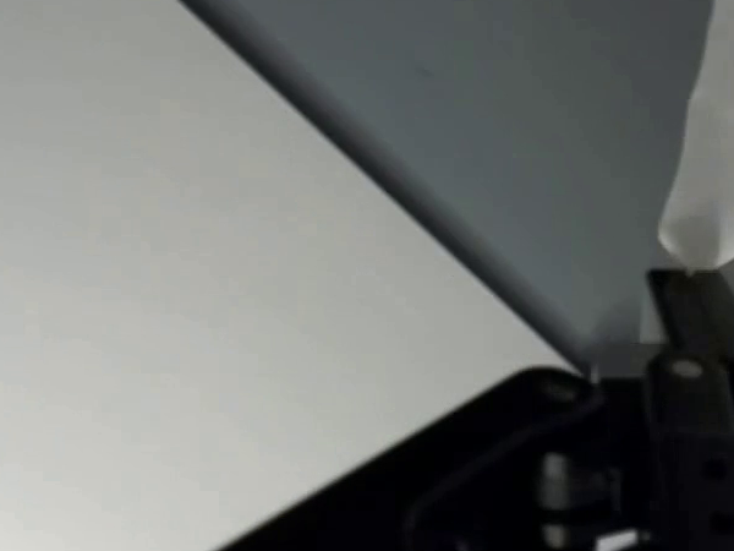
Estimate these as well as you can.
[request] The spot at pixel [487, 130] — depth? In m, please. Return JSON.
[reply] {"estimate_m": 1.43}
[request] Let me know the depth of the spot at pixel [377, 372]. In m, please. Return JSON.
[reply] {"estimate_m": 1.40}
[request] What is the depth value of the spot at pixel [370, 414]? In m, please. Return JSON.
[reply] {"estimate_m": 1.40}
[request] Estimate how far the spot at pixel [406, 81] lies from the spot at pixel [370, 414] in the physical scene. In m, please. Return JSON.
[reply] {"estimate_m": 0.51}
